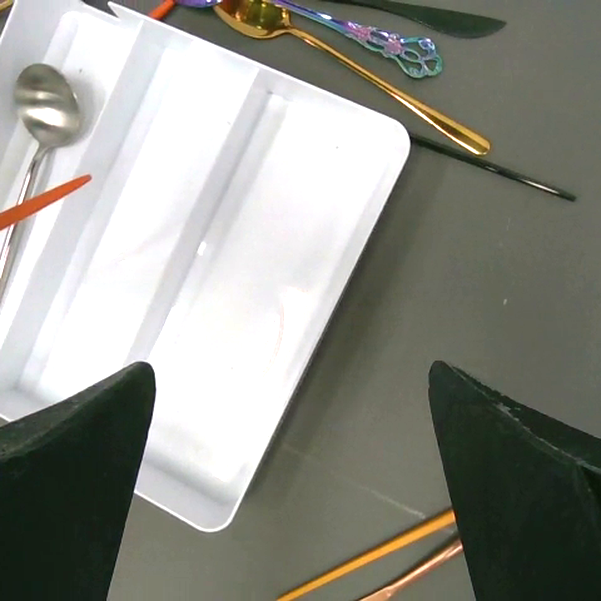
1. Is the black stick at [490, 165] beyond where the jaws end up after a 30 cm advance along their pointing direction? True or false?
false
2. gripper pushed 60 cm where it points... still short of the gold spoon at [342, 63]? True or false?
false
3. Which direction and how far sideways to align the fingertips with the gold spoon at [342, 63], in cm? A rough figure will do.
right: 3 cm
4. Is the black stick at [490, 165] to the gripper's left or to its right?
right
